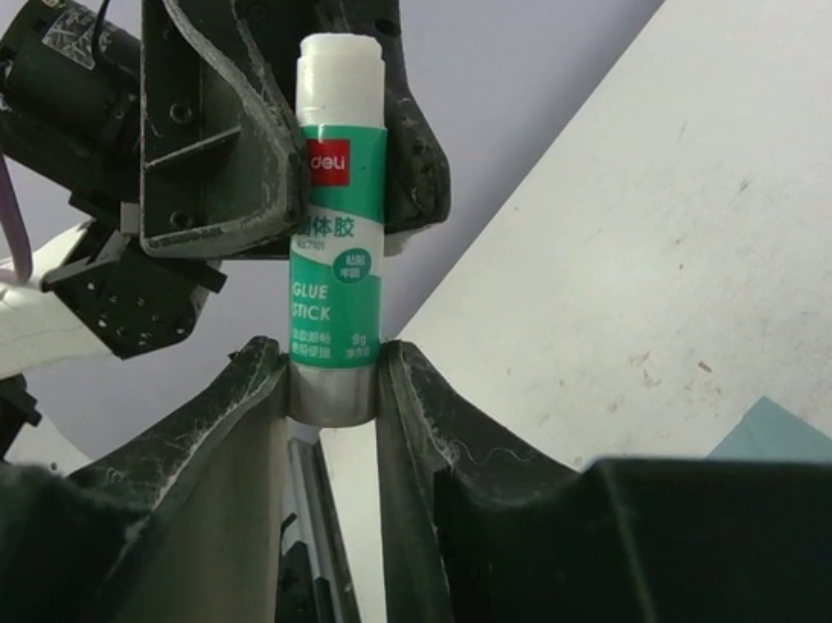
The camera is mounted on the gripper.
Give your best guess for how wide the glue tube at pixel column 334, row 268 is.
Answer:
0.016 m
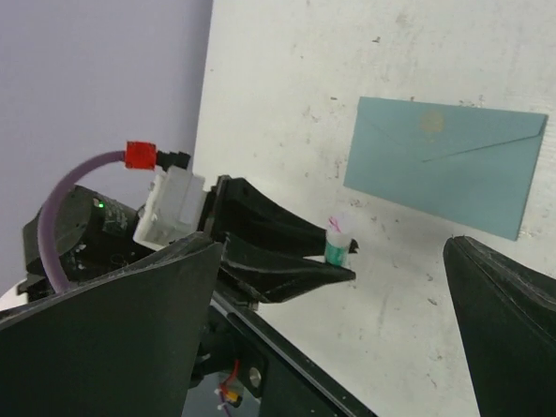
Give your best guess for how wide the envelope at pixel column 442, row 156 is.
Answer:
0.108 m
